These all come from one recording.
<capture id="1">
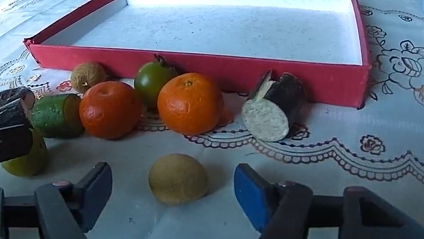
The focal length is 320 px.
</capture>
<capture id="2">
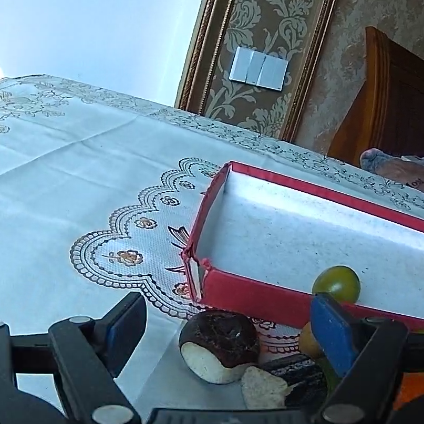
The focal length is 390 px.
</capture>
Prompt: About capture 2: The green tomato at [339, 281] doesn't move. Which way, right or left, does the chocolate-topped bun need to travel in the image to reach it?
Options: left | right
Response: right

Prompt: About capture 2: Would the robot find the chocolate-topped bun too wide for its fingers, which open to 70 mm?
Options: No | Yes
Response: No

